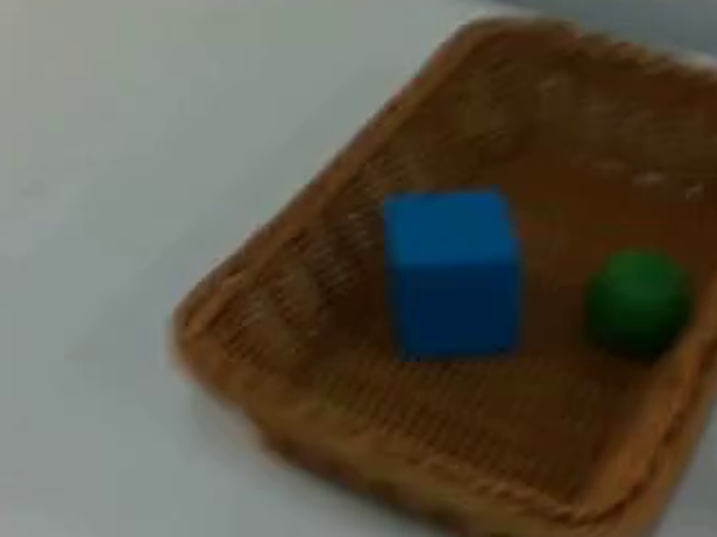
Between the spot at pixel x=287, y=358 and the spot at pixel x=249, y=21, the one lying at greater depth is the spot at pixel x=249, y=21.
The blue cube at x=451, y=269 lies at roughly 532 mm from the camera.
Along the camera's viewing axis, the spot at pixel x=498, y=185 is 665 mm out.
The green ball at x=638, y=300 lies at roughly 550 mm from the camera.
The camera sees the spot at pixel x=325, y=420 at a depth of 470 mm.
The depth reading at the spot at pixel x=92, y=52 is 777 mm.
